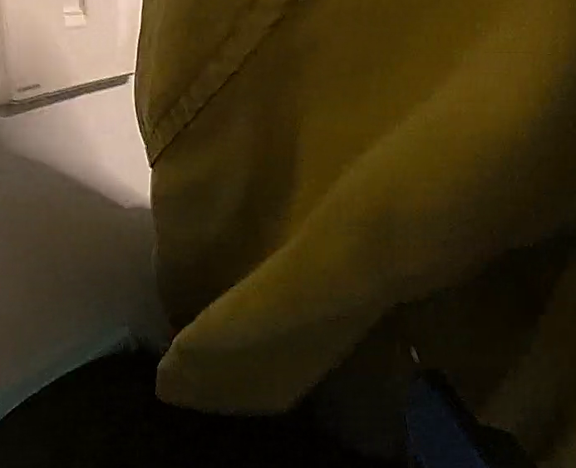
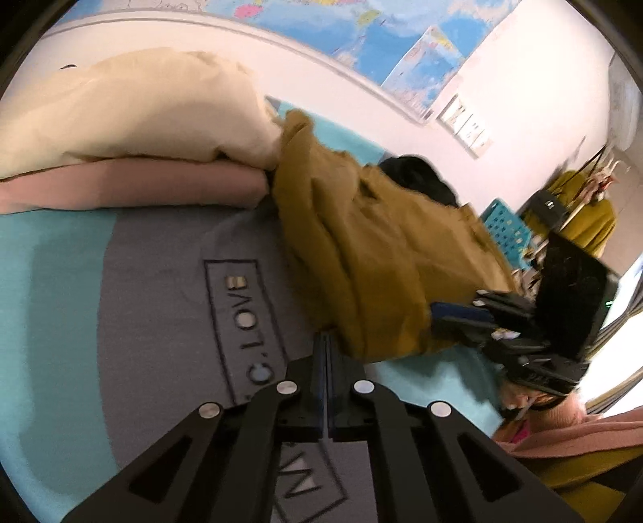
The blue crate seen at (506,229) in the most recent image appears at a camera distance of 77.0 centimetres.
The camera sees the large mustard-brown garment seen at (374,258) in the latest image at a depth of 16.5 centimetres.
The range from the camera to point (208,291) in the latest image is 13.9 centimetres.
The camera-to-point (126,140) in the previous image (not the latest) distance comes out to 28.5 centimetres.
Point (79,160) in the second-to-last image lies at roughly 25.7 centimetres from the camera.
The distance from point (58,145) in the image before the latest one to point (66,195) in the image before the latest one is 2.8 centimetres.
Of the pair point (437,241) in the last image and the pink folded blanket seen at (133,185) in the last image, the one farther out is point (437,241) in the last image.
